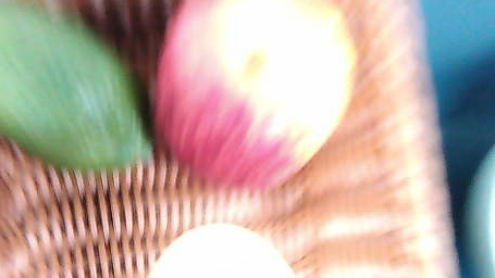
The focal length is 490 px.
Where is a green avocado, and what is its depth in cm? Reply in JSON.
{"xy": [32, 72], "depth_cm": 16.9}
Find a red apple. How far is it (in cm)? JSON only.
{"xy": [256, 67], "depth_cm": 16.7}
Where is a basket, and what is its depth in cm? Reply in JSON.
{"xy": [12, 256], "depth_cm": 20.9}
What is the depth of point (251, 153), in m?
0.172
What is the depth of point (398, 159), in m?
0.194
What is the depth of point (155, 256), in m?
0.226
